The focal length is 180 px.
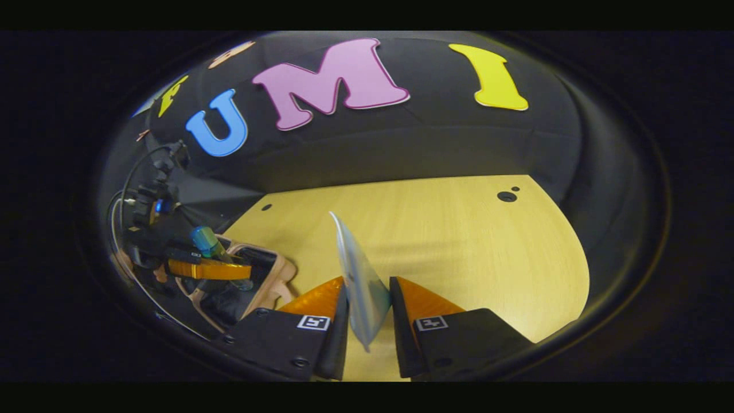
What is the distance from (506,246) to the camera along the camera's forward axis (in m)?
0.261

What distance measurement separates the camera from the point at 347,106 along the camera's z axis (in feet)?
1.144

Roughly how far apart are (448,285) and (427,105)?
454 millimetres

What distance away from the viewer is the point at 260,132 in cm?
42.2

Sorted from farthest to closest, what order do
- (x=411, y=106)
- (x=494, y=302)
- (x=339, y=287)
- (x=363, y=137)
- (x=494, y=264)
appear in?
(x=363, y=137) → (x=411, y=106) → (x=494, y=264) → (x=494, y=302) → (x=339, y=287)

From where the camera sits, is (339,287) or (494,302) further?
(494,302)

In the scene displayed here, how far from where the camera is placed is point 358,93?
311mm

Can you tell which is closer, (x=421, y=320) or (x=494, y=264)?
(x=421, y=320)

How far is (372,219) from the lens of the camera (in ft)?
1.438

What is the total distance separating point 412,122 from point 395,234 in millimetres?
329

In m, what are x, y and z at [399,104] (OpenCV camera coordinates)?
(0.079, -0.326, 0.328)

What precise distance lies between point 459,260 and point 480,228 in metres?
0.107

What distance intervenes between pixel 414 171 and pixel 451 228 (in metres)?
0.258

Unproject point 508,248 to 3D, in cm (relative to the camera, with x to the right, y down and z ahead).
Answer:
(29.0, 6.6, 25.4)

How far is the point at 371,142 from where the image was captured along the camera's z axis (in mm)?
449

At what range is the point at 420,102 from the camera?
309 millimetres

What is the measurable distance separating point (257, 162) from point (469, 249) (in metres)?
0.771

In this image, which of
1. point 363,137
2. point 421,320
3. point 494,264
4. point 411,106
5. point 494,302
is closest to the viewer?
point 421,320

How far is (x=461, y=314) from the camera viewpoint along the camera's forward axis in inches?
2.72

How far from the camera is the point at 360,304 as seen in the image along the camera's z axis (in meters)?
0.109

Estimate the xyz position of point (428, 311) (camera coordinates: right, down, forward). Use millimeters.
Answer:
(37, 62, 86)

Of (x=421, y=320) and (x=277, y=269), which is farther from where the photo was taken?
(x=277, y=269)

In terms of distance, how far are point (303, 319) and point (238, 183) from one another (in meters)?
0.768
